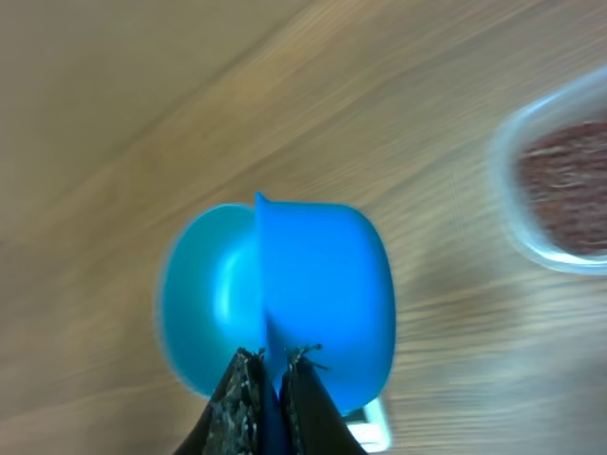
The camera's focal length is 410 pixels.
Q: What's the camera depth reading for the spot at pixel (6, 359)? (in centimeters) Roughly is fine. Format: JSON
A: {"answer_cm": 75}
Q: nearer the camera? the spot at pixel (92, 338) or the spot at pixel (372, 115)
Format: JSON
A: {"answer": "spot at pixel (372, 115)"}
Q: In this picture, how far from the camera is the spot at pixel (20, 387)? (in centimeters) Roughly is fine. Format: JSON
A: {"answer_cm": 71}
